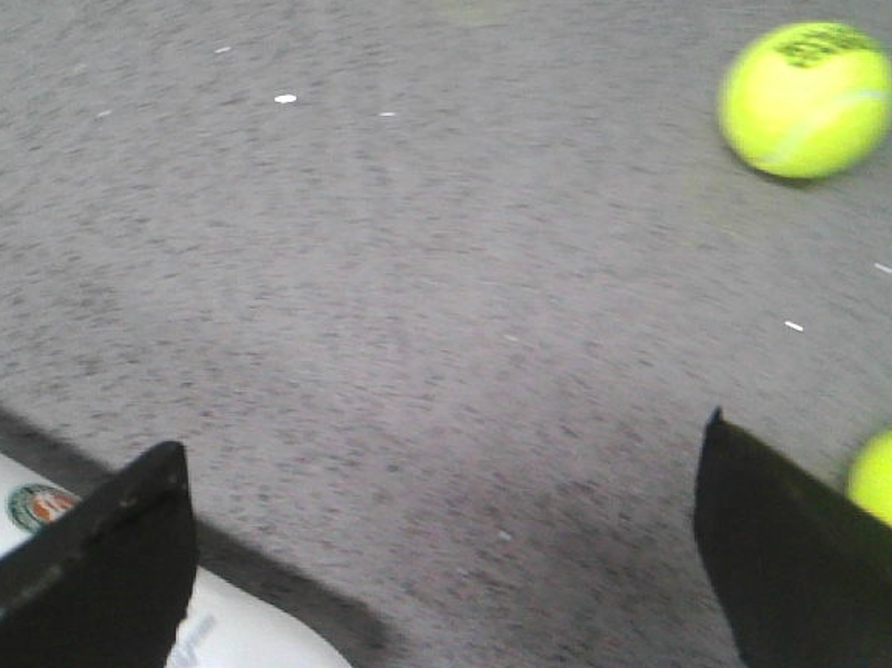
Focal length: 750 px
Where along the depth axis is the ball seen at column 807, row 104, counting from the camera?
1. 0.313 m
2. 1.393 m
3. 0.660 m
4. 0.148 m
1
In the wrist camera's image, what's the vertical gap between the ball seen at column 807, row 104 and the gripper's pointing direction?
1. 0.029 m up
2. 0.029 m down
1
What's the lateral misalignment of the ball seen at column 807, row 104 relative to the jaws?
1. 0.153 m left
2. 0.153 m right
2
